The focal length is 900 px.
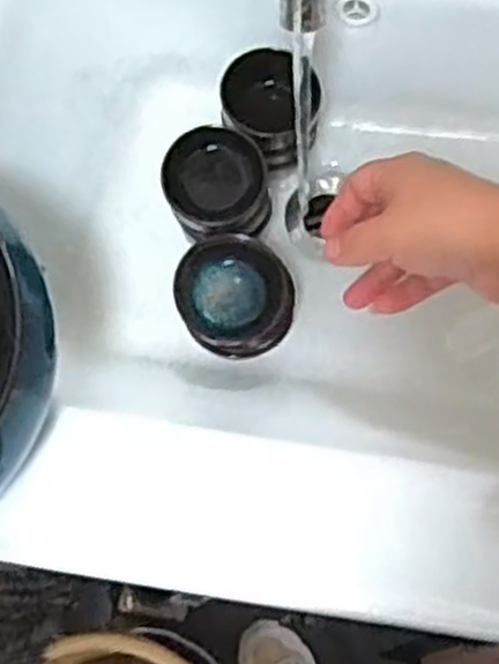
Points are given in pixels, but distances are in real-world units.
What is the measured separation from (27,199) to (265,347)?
0.586 ft

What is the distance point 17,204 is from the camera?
1.875 ft

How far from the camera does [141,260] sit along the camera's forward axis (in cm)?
62.1

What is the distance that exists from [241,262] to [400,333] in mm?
123

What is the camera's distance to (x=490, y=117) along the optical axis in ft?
1.962

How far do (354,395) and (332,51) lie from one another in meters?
0.233

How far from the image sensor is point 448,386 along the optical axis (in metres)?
0.551

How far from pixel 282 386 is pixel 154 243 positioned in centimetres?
14.3

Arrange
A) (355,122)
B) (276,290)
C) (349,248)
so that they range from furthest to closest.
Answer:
1. (355,122)
2. (276,290)
3. (349,248)

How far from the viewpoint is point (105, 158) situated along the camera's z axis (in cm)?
60.4

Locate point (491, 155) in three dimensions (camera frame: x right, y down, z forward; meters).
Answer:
(0.168, -0.123, 0.610)

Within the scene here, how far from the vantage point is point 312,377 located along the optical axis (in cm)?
57.0

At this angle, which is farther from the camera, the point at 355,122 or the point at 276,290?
the point at 355,122

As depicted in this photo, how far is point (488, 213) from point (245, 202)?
0.173 meters

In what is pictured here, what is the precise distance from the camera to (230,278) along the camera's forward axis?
0.540 metres

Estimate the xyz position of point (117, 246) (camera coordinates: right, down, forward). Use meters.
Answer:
(-0.089, -0.059, 0.612)

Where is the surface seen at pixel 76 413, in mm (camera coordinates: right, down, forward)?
(-88, 41, 474)

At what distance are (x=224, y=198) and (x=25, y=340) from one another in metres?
0.150

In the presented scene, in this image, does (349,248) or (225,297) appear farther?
(225,297)

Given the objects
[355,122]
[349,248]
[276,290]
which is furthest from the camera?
[355,122]

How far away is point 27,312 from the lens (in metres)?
0.440

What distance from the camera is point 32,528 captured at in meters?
0.451
